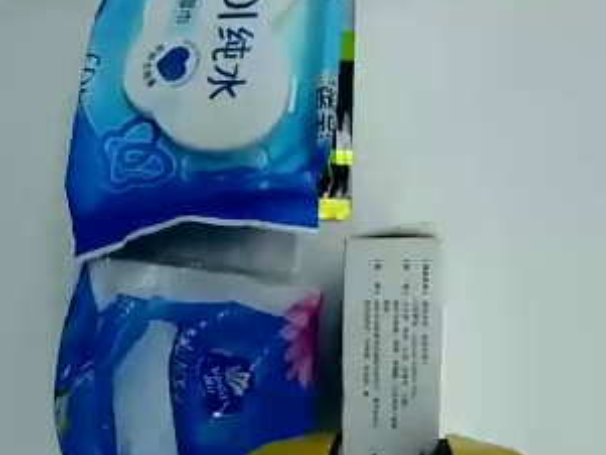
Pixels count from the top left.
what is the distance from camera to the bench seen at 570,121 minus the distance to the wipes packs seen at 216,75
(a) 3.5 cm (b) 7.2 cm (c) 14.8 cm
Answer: (a) 3.5 cm
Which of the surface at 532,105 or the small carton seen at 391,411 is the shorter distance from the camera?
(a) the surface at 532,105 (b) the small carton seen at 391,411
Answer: (b) the small carton seen at 391,411
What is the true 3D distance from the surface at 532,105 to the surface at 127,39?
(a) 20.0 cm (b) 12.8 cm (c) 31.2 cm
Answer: (a) 20.0 cm
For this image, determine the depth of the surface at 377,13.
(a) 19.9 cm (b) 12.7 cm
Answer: (a) 19.9 cm
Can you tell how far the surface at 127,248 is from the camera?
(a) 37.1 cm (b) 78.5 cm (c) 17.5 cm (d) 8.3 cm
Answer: (c) 17.5 cm
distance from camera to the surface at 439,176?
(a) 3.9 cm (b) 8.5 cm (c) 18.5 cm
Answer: (c) 18.5 cm
